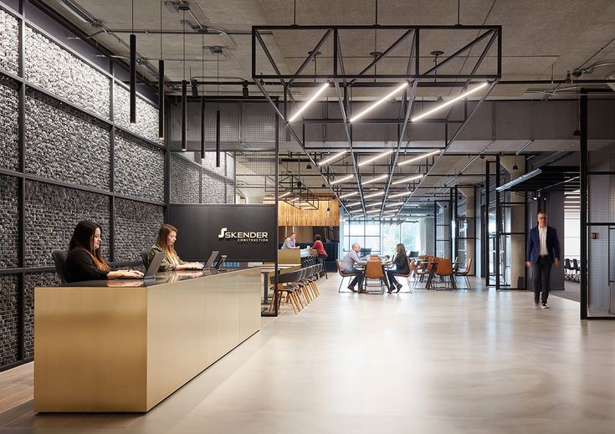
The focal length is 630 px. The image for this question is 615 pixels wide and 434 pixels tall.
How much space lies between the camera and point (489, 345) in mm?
7418

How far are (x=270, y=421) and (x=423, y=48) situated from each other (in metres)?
5.07

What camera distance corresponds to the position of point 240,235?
420 inches

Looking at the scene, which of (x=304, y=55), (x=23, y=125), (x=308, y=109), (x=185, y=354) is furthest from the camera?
(x=308, y=109)

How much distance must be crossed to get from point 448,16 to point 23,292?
5175mm

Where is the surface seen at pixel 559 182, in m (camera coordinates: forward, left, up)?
(13.59, -5.42, 0.74)

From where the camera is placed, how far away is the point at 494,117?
12.1m

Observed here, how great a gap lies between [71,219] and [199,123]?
4212 mm

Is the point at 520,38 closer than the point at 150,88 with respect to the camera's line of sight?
Yes

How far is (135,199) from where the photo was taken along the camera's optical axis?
942 centimetres

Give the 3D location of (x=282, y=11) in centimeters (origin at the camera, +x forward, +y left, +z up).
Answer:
(630, 25, 205)

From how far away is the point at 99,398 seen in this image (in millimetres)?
4352

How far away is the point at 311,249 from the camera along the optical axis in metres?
22.2

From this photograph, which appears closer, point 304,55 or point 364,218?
point 304,55

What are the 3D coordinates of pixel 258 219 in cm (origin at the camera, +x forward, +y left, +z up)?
(1064, 82, -4)

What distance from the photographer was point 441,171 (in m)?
20.2

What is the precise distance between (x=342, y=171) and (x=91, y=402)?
52.4ft

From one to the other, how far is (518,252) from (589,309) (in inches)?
212

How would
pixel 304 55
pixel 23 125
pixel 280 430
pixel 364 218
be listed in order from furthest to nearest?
1. pixel 364 218
2. pixel 304 55
3. pixel 23 125
4. pixel 280 430

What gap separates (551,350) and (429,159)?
10959 mm

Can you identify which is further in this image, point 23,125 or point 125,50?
point 125,50

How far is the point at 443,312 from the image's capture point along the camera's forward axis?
1119 cm

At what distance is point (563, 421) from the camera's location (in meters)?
4.24
